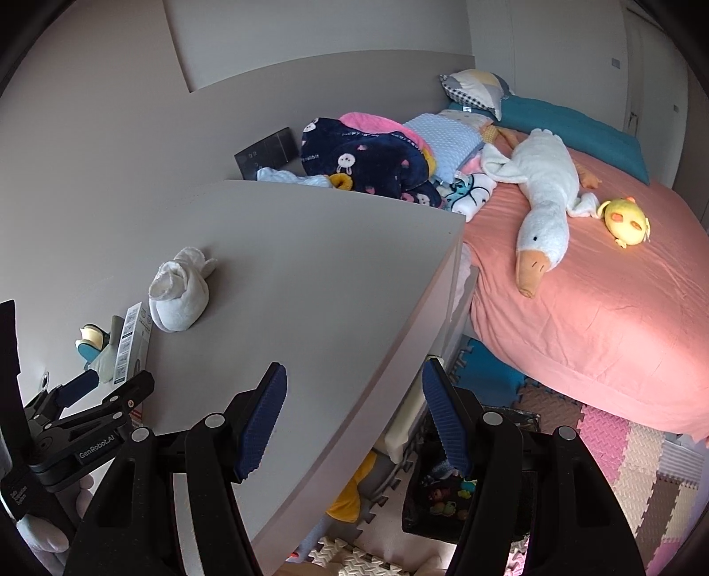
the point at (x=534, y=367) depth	72.1cm
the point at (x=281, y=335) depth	21.7cm
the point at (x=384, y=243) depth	26.6cm
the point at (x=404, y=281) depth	23.2cm
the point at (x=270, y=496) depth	13.5cm
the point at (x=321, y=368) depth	19.2cm
